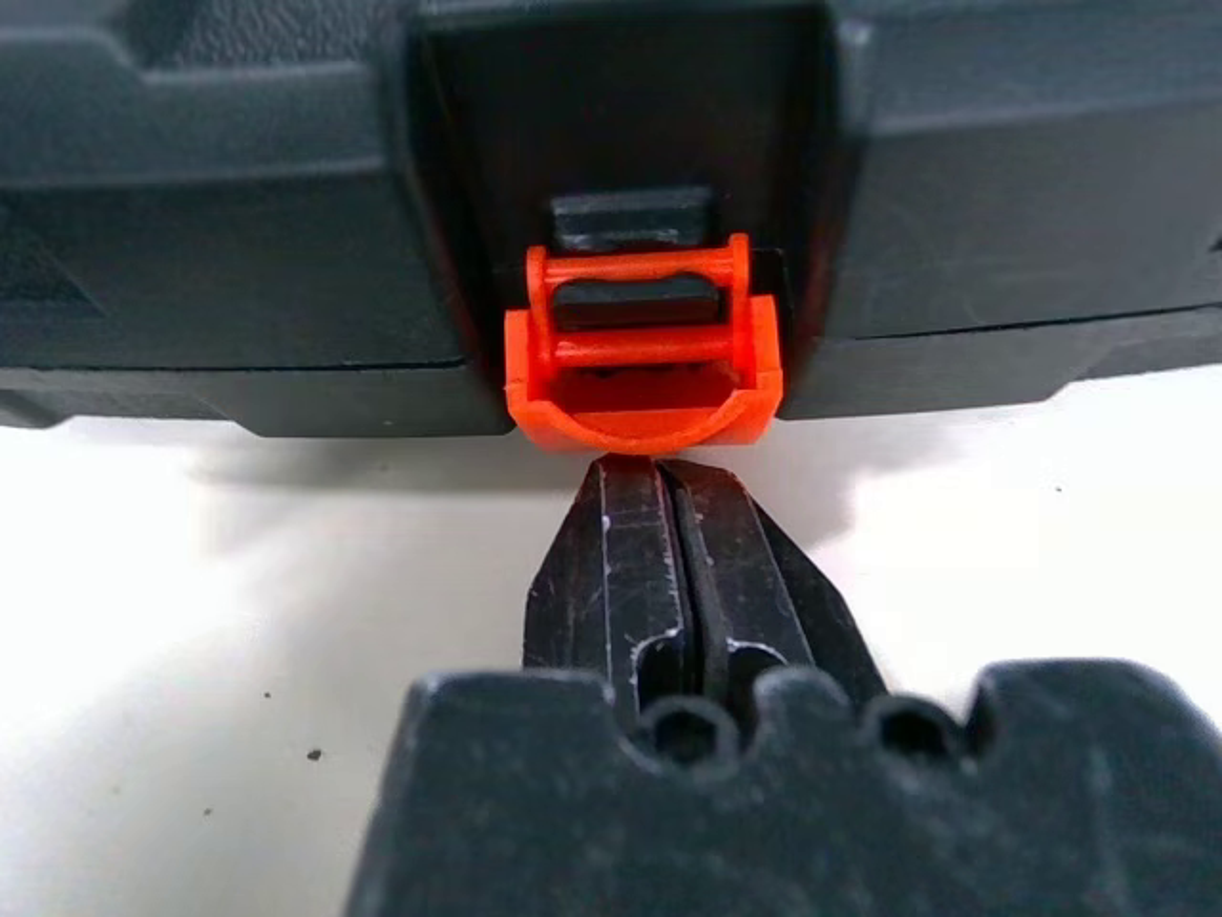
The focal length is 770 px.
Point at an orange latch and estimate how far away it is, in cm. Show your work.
Location: (655, 409)
Edge pixels: (506, 355), (777, 340)
Size in pixels = √((777 - 506)² + (355 - 340)²) = 271 px
Actual size ≈ 2.4 cm
Depth = focal length · actual size / size in pixels = 770 · 2.4 / 271 = 6.8 cm
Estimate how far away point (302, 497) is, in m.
0.113
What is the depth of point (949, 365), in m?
0.077
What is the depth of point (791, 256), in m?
0.068
